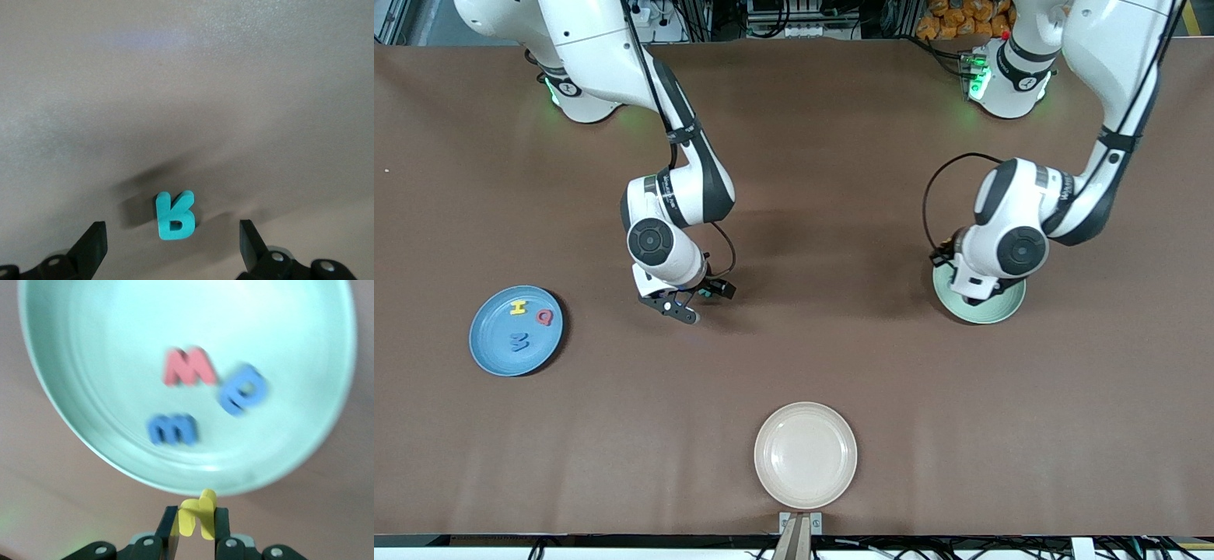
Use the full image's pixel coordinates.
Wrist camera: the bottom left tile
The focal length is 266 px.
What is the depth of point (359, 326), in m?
0.150
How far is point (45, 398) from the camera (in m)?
0.229
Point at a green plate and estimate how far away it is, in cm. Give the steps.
Location: (94, 346)
Endpoints: (39, 379), (350, 379)
Apparent size = 350 − 39 = 311 px
Real size ≈ 19.6 cm
Depth = focal length × real size ÷ apparent size = 266 × 19.6 ÷ 311 = 16.8 cm
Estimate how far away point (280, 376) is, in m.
0.170
